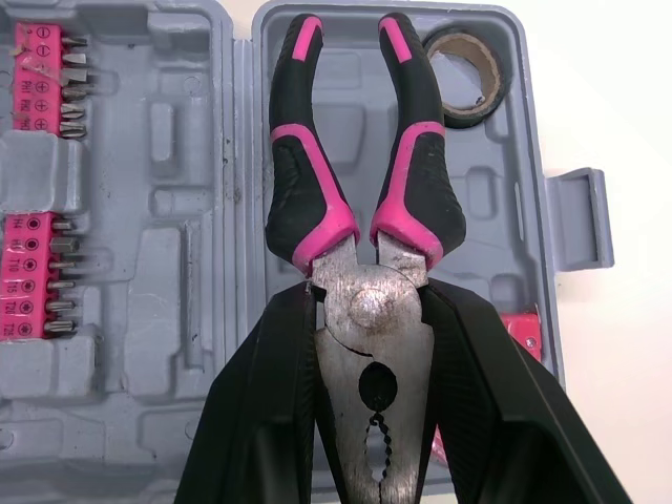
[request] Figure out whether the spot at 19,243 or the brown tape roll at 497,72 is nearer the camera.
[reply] spot at 19,243
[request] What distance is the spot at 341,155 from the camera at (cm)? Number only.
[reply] 17.5
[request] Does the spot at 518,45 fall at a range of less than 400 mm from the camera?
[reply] Yes.
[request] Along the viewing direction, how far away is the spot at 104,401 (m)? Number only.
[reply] 0.154
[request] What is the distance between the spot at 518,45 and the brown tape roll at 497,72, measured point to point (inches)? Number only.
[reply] 0.5
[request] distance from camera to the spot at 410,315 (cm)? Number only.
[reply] 8.3
